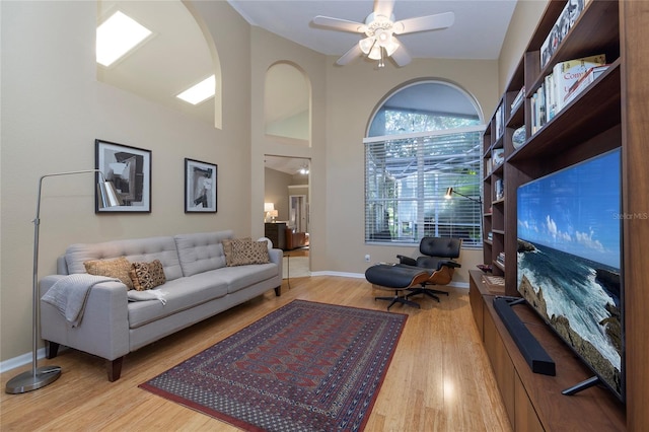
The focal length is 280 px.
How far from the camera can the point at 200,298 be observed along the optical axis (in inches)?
99.2

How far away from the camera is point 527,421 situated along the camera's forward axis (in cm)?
110

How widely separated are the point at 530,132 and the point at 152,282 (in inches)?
123

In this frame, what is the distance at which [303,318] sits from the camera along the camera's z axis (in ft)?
9.73

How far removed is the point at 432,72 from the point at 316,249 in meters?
3.57

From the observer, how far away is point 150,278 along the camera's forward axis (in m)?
2.49

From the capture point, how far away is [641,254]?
77 centimetres

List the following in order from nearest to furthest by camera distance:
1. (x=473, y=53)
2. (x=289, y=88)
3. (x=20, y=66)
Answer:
(x=20, y=66)
(x=473, y=53)
(x=289, y=88)

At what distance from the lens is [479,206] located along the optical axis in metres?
4.27

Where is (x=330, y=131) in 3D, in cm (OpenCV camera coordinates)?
(10, -157, 515)

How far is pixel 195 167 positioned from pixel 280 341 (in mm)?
2396

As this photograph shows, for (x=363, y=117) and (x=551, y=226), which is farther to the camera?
(x=363, y=117)

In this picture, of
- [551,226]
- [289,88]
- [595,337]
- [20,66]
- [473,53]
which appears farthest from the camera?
[289,88]

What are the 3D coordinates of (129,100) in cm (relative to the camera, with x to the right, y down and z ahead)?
(-197, -116, 280)

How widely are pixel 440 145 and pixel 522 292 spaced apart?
3.08 m

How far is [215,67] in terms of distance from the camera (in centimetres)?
384

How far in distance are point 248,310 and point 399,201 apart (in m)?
2.99

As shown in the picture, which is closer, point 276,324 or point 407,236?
point 276,324

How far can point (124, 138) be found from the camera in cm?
275

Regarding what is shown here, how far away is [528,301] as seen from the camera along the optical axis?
182 cm

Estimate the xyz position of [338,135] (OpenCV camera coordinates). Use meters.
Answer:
(0.25, -1.48, 5.10)

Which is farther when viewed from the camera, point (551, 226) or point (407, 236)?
point (407, 236)

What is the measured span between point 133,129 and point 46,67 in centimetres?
75
